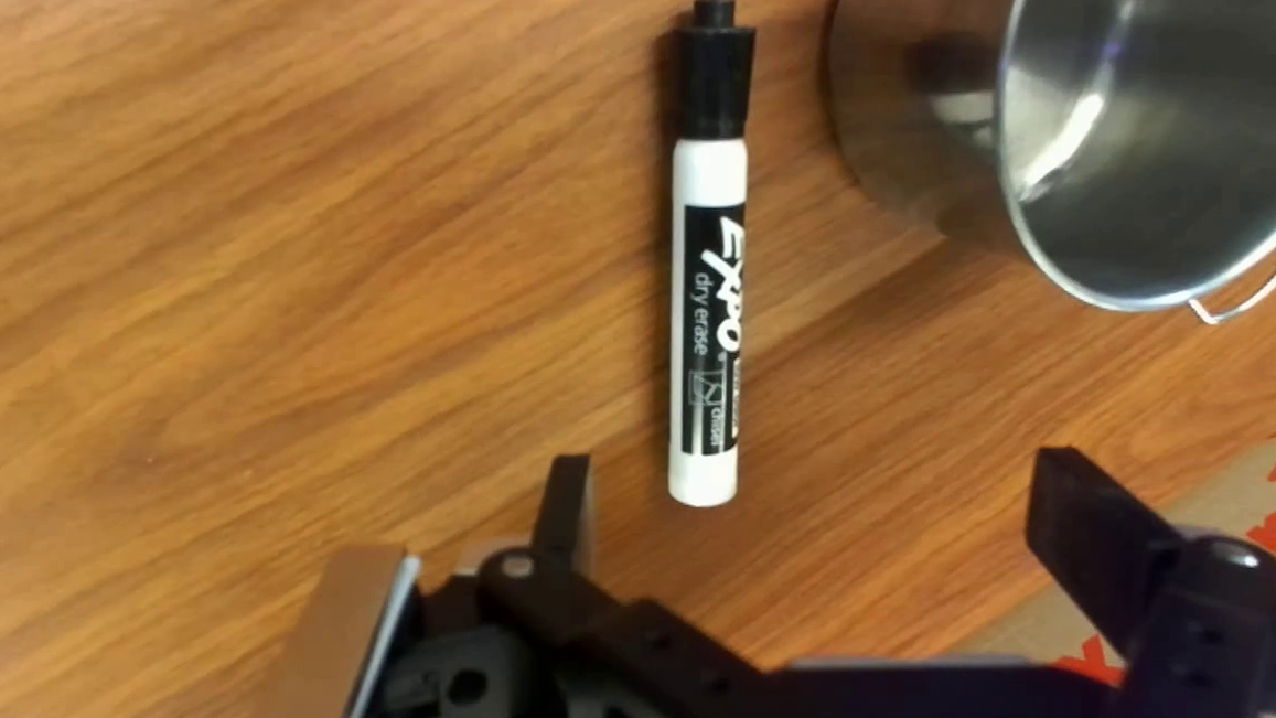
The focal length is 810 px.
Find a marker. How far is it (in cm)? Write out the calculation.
Position in the image: (716, 45)
Edges: (673, 251), (744, 253)
Span in the image = √((744 - 673)² + (253 - 251)²) = 71 px
Actual span ≈ 1.6 cm
Depth = focal length · actual span / span in the image = 810 · 1.6 / 71 = 18.3 cm
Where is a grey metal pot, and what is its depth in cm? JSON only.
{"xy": [1153, 111], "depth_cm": 20.3}
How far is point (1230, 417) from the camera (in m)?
0.305
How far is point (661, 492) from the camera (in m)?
0.227
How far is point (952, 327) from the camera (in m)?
0.240
